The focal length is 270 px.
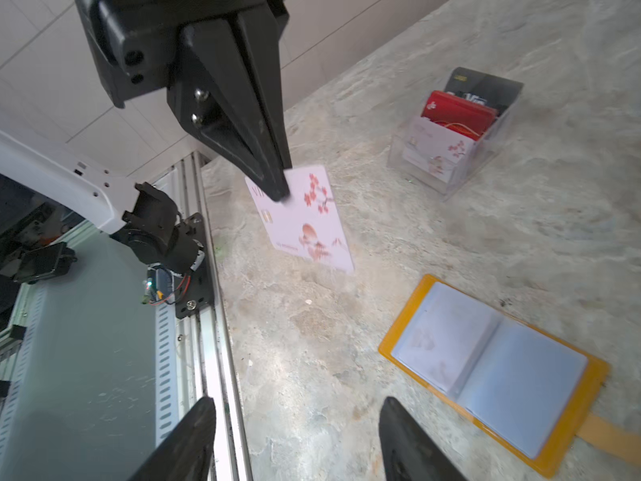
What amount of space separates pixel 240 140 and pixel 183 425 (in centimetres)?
13.2

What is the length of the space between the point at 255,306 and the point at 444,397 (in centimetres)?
25.5

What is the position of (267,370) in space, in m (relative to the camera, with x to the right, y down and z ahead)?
(-0.071, 0.160, 0.338)

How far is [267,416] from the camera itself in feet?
1.019

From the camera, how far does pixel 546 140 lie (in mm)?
381

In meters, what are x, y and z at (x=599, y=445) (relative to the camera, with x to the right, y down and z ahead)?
(0.220, 0.152, 0.230)

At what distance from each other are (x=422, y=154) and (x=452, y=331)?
0.226m

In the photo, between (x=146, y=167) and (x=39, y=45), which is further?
(x=146, y=167)

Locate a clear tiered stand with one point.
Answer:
(449, 137)

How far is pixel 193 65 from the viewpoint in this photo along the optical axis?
117 mm

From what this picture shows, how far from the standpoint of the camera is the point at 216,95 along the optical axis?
12.4 centimetres

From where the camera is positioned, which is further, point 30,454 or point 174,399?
point 30,454

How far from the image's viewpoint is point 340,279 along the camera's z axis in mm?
370

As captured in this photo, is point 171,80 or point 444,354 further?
point 444,354

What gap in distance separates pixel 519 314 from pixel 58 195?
1.668 ft

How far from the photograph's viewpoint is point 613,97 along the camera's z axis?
1.253 feet

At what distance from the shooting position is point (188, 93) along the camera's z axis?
0.444 feet

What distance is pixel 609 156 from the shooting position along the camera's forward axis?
34.7 cm

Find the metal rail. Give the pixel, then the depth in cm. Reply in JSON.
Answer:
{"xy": [212, 333], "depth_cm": 38.7}
